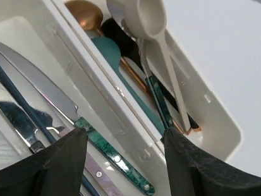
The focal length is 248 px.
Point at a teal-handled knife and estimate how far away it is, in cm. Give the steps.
Pixel: (116, 155)
Edges: (0, 42), (153, 192)
Size in the image = sqrt((153 - 0)^2 + (192 - 42)^2) = 214 px
True size: about 22.4 cm
Depth = focal length * true size / size in the image = 248 * 22.4 / 214 = 26.0 cm
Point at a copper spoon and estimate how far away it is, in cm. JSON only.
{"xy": [83, 13], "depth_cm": 27.6}
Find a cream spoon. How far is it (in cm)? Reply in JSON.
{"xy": [146, 8], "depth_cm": 24.2}
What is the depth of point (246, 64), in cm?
39.7
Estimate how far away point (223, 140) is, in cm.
29.3
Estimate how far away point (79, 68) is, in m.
0.238
